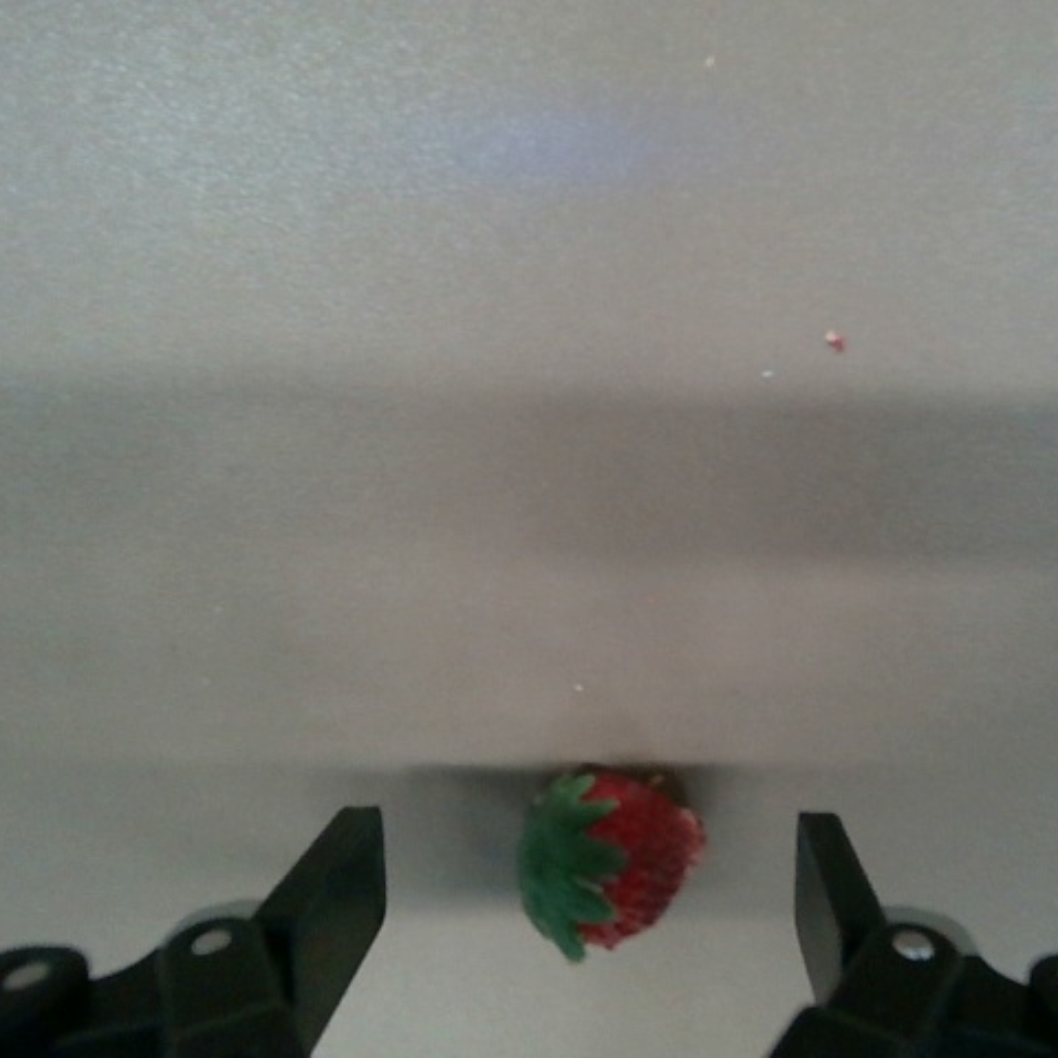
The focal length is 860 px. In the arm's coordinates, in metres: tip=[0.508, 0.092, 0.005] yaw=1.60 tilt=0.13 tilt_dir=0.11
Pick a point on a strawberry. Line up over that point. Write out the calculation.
Strawberry: pixel (611, 849)
Spot straight below the gripper: (597, 842)
Offset right in the image: about 0.003 m
Offset up in the image: about 0.004 m
Image right, in the arm's axes = (cos(yaw), sin(yaw)) = (cos(1.60), sin(1.60)) = (-0.029, 1.000)
Image up, in the arm's axes = (-sin(yaw), cos(yaw)) = (-1.000, -0.029)
Move = offset right * image right + offset up * image up = 0.003 * (-0.029, 1.000) + 0.004 * (-1.000, -0.029) = (-0.004, 0.003) m
Goal = tip + move = (0.508, 0.092) + (-0.004, 0.003) = (0.504, 0.095) m
Length of the move = sqrt((-0.004)^2 + 0.003^2) = 0.005 m
Lined up before the move (within 0.02 m)? 0.005 < 0.02, so yes
